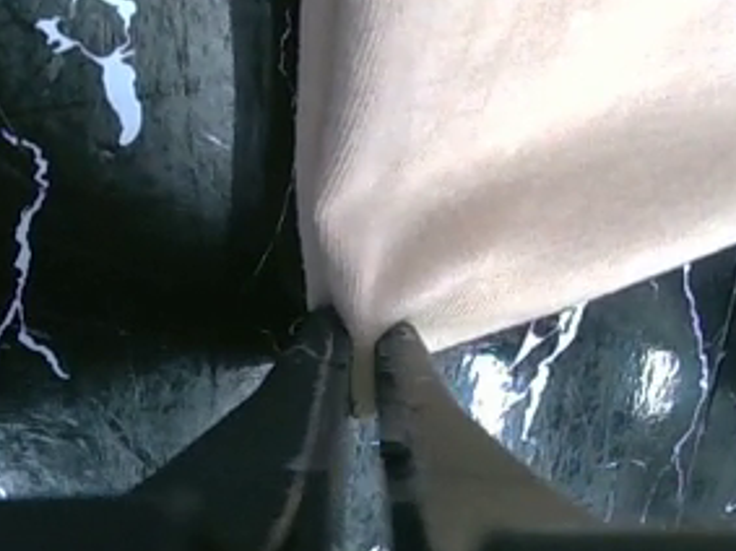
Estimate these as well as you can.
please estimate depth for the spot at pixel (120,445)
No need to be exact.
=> It's 14 cm away.
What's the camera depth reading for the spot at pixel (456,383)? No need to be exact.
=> The camera is 12 cm from the spot at pixel (456,383).
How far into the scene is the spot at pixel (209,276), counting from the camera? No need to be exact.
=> About 14 cm.
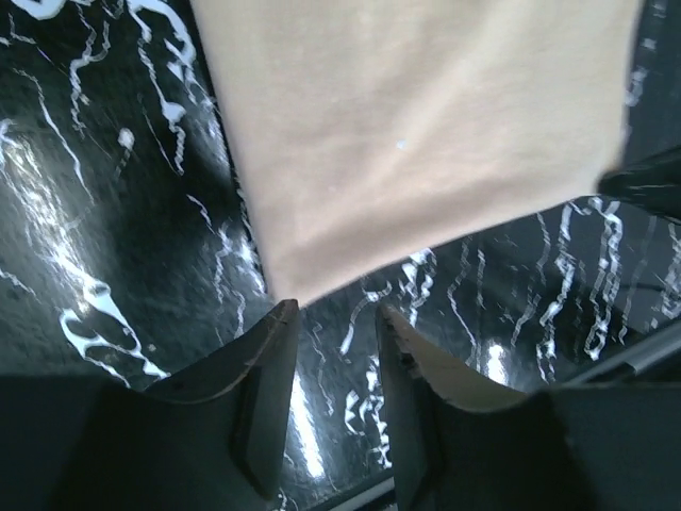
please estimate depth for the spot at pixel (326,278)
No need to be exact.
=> It's 22 cm away.
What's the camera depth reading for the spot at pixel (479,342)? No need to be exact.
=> The camera is 30 cm from the spot at pixel (479,342).
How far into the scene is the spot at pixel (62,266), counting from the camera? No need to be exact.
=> About 17 cm.
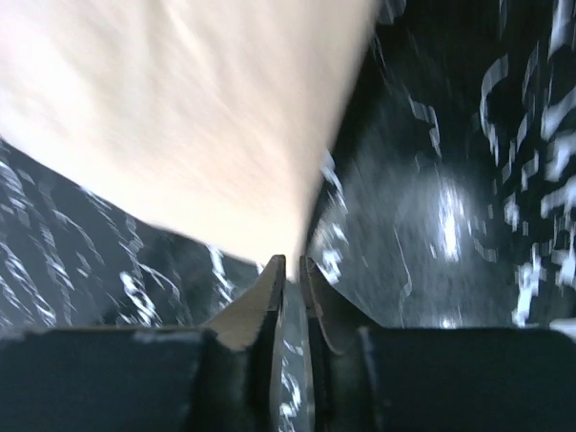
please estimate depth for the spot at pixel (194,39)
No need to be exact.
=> It's 20 cm away.
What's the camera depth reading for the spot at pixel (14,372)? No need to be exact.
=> The camera is 3 cm from the spot at pixel (14,372).
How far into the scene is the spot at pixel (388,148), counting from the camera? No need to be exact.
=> About 18 cm.
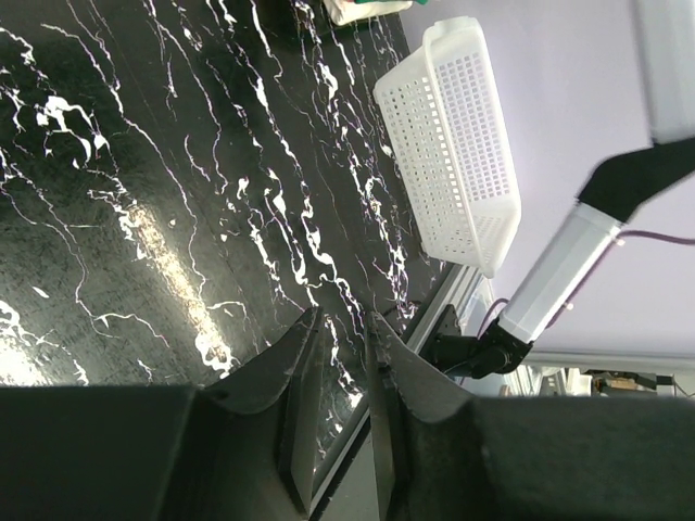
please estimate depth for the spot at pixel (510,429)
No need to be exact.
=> It's 3 cm away.
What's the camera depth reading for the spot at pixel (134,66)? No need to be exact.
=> The camera is 31 cm from the spot at pixel (134,66).
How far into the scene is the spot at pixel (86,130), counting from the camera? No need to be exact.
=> About 28 cm.
